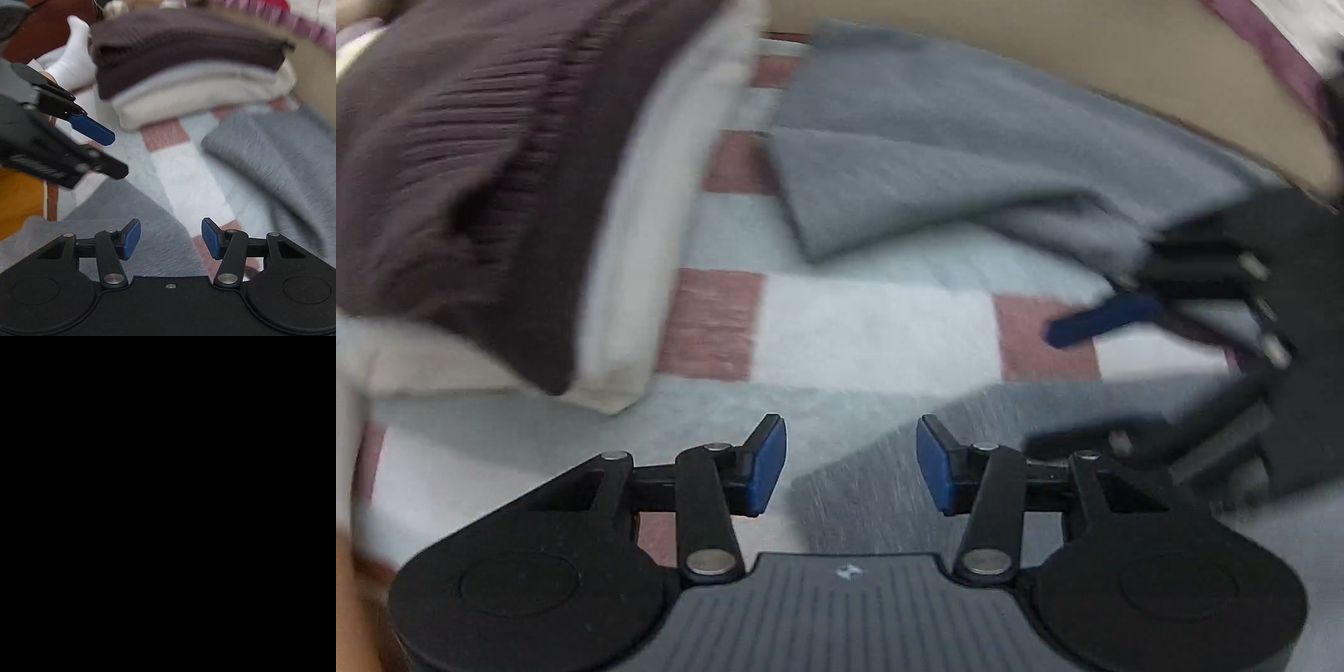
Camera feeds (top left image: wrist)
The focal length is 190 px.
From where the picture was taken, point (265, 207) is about 18.8 centimeters away.
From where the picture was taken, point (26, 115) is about 8.9 centimeters away.
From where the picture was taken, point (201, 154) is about 23.2 centimeters away.
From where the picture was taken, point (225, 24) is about 21.6 centimeters away.
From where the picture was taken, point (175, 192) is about 20.5 centimeters away.
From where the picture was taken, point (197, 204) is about 19.5 centimeters away.
